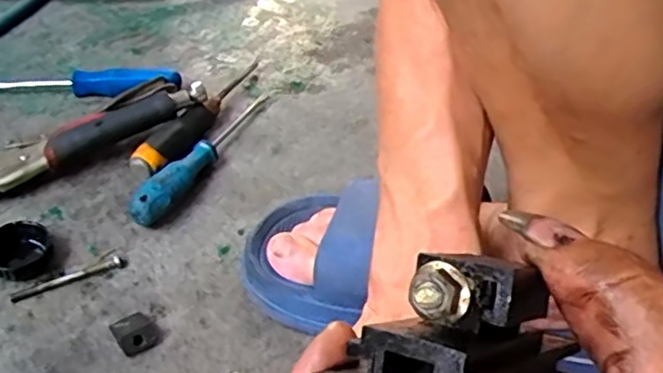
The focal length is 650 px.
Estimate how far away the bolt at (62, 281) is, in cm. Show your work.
Endpoints: (10, 297), (126, 259)
Physical size ≈ 8.6 cm
Apparent size = √((126 − 10)² + (297 − 259)²) = 122 px
Distance = focal length × physical size ÷ apparent size = 650 × 8.6 ÷ 122 = 45.8 cm
